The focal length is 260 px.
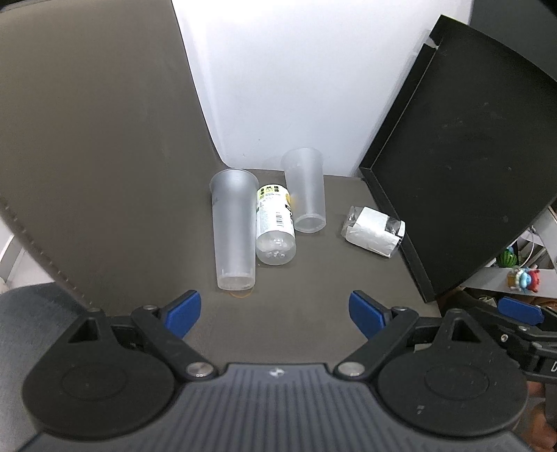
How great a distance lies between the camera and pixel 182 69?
32.6 cm

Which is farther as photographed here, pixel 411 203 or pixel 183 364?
pixel 411 203

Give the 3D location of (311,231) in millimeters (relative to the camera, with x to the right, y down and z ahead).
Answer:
(56, -1, 452)

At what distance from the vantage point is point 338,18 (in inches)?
13.23

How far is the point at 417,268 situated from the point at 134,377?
18.54 inches

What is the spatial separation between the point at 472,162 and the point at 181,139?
0.450m

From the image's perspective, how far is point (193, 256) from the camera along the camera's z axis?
0.347m

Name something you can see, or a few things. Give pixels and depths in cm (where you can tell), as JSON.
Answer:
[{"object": "dark table", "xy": [296, 323], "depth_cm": 34.6}, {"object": "tall frosted cup", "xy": [234, 228], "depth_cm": 36.7}, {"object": "clear labelled bottle", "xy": [275, 224]}, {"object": "shorter frosted cup", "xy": [306, 190], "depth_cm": 44.0}, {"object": "black board", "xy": [463, 174], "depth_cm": 33.8}]

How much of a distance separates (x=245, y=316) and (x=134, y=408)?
0.312 m

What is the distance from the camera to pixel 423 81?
38.9 centimetres

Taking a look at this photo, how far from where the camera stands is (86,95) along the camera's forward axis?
14.5 centimetres

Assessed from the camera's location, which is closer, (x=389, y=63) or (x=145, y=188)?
(x=145, y=188)

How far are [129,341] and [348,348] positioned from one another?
1.042 feet

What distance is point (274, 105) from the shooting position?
1.573 feet

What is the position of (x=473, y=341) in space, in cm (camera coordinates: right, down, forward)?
(6.9, 3.9, 6.6)

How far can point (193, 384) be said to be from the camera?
52mm

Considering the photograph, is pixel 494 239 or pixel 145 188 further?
pixel 494 239

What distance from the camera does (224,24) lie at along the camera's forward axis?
1.128 feet
